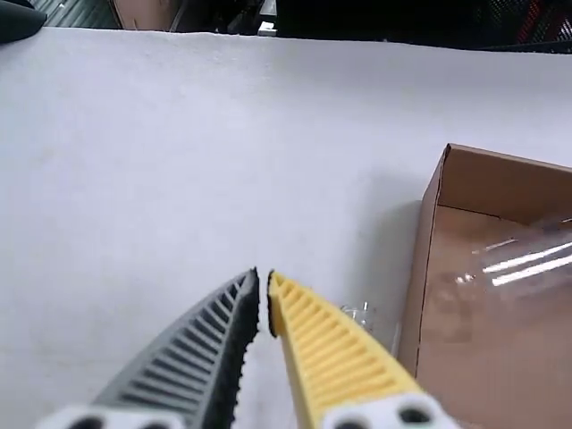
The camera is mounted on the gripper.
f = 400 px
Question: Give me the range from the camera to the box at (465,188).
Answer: 9.9 inches, roughly.

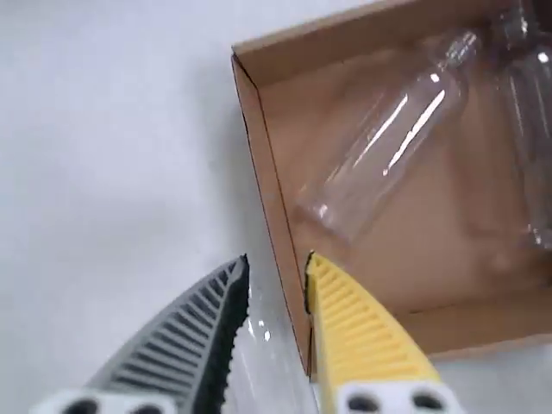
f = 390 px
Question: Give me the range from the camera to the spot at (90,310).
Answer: 9.4 inches, roughly.

